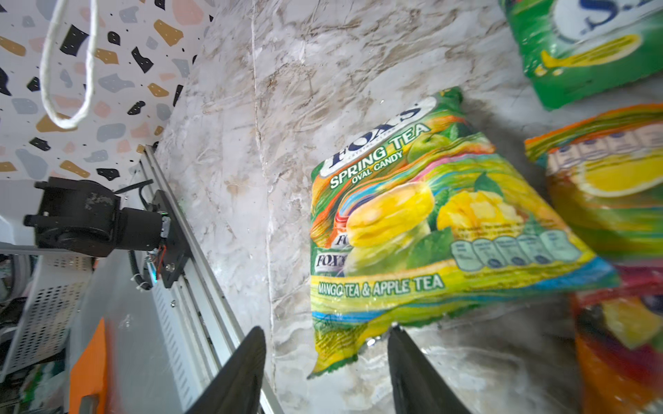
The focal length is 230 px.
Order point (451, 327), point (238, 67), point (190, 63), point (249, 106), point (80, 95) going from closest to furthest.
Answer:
point (451, 327) → point (249, 106) → point (238, 67) → point (80, 95) → point (190, 63)

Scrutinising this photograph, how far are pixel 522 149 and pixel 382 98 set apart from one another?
11.5 cm

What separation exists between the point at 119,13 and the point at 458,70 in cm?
66.1

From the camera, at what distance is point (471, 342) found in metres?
0.140

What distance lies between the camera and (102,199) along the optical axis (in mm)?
323

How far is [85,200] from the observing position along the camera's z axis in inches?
12.11

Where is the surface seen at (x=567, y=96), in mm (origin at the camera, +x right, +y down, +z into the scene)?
(125, -53, 120)

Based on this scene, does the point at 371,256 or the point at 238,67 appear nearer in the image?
the point at 371,256

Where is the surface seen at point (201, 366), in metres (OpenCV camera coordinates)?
(-0.150, 0.180, 0.277)

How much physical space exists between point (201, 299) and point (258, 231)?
131 mm

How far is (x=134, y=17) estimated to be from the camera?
1.600 ft

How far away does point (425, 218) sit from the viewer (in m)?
0.110

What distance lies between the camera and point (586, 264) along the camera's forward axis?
0.078 m

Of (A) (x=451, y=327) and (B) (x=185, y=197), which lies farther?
(B) (x=185, y=197)

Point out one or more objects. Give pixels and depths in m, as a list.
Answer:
- green-yellow pouch (430, 229): 0.106 m

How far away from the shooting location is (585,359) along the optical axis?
0.103 metres

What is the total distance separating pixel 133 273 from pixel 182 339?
0.212m

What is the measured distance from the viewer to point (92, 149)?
540mm
